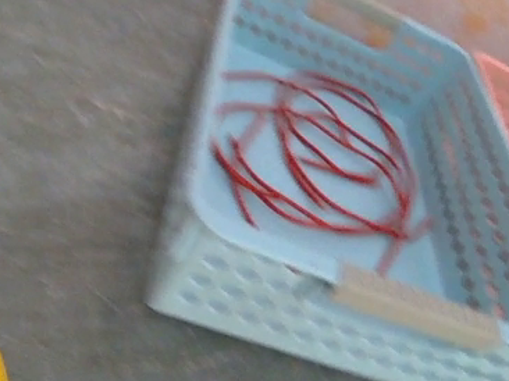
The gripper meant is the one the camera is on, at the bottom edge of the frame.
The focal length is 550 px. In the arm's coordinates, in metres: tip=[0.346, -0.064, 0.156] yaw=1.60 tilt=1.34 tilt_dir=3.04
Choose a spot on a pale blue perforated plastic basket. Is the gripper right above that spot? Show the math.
Pale blue perforated plastic basket: pixel (447, 330)
Where the gripper would land: below the picture
Offset right in the picture ≈ 0.117 m
Offset up in the picture ≈ 0.078 m
Picture right, in the arm's axes = (cos(yaw), sin(yaw)) = (cos(1.60), sin(1.60)) = (-0.029, 1.000)
Picture up, in the arm's axes = (-sin(yaw), cos(yaw)) = (-1.000, -0.029)
Move = offset right · picture right + offset up · picture up = 0.117 · (-0.029, 1.000) + 0.078 · (-1.000, -0.029) = (-0.081, 0.115) m
Target = tip + move = (0.346, -0.064) + (-0.081, 0.115) = (0.265, 0.051) m
Distance to move = √((-0.081)² + 0.115²) = 0.141 m
Lined up (within 0.02 m)? 0.141 ≥ 0.02, so no
